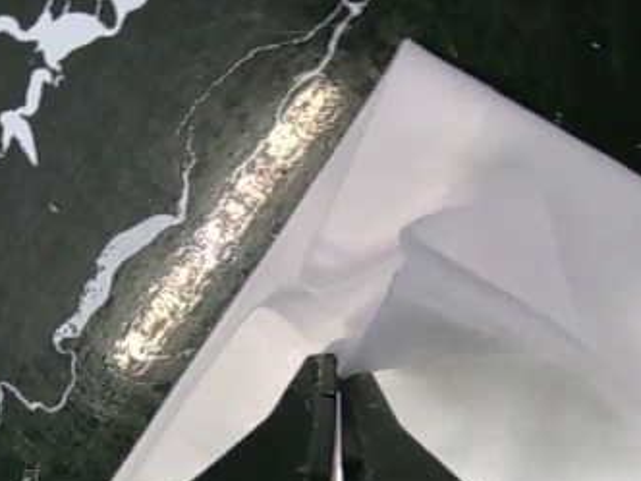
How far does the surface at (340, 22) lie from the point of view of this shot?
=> approximately 160 millimeters
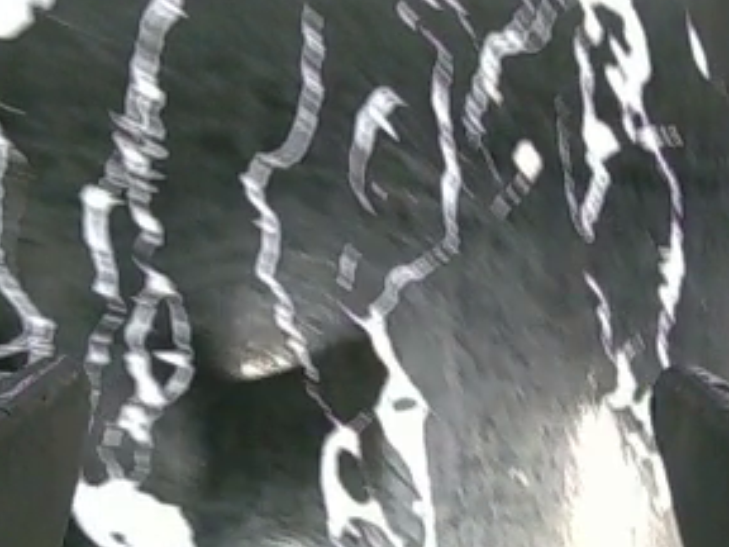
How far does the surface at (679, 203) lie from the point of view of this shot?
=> approximately 249 millimeters
